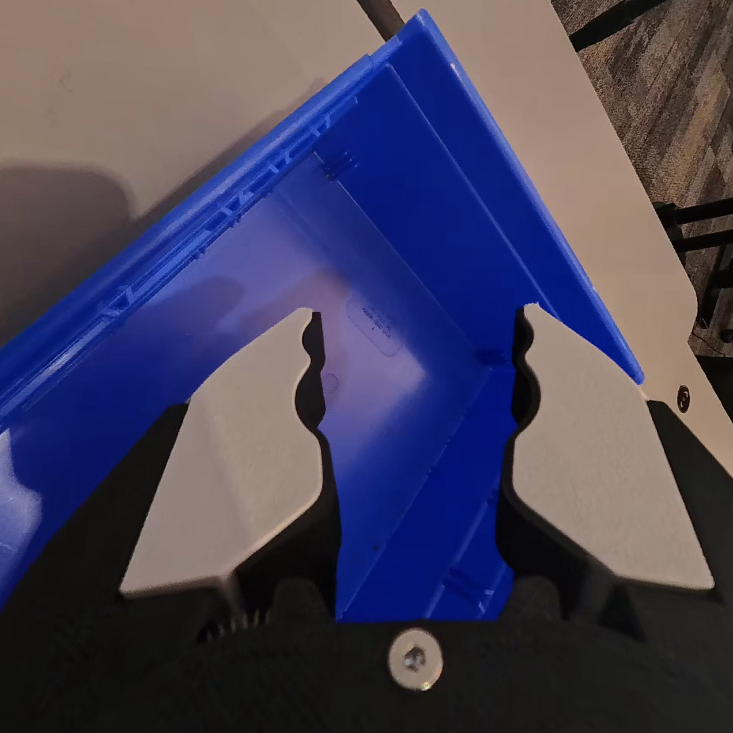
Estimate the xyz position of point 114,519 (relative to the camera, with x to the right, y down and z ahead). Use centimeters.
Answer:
(-3.7, 2.2, 7.7)

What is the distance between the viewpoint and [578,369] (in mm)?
96

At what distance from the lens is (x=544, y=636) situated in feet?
0.171

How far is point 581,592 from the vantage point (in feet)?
0.211

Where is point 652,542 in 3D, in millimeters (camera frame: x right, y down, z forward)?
(41, 25, 63)

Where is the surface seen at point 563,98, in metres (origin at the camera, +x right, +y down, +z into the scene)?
(0.167, -0.225, 0.356)

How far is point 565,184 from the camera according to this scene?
36.1 centimetres

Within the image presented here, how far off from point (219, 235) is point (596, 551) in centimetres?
21.0

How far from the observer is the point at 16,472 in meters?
0.197

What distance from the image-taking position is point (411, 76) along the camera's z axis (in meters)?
0.177

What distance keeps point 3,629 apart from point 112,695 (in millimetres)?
19

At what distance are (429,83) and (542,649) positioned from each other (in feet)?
0.626

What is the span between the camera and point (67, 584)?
2.72 inches

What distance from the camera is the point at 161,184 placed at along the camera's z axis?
216 millimetres

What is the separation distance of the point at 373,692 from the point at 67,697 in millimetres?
34

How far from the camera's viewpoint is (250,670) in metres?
0.054
